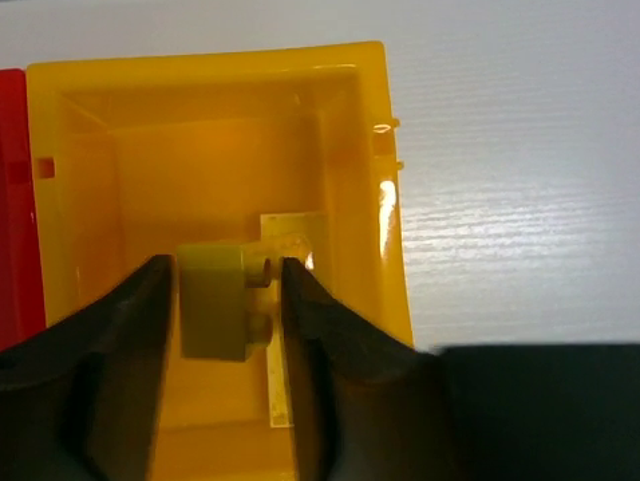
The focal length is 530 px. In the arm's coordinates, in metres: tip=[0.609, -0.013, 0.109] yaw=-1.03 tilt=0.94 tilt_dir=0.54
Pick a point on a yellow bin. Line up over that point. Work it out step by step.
Yellow bin: at (162, 154)
Going straight down, the gripper lands at: (224, 267)
Error right in the image ≈ -0.031 m
Error up in the image ≈ 0.045 m
Image right, in the arm's axes = (cos(yaw), sin(yaw)) = (cos(-1.03), sin(-1.03)) = (0.515, -0.857)
Image up, in the arm's axes = (-sin(yaw), cos(yaw)) = (0.857, 0.515)
Move = error right × image right + error up × image up = -0.031 × (0.515, -0.857) + 0.045 × (0.857, 0.515) = (0.023, 0.050) m
Target = tip + move = (0.609, -0.013) + (0.023, 0.050) = (0.632, 0.037) m
Length of the move = √(0.023² + 0.050²) = 0.055 m
Lined up to begin with (within 0.02 m)? 0.055 ≥ 0.02, so no
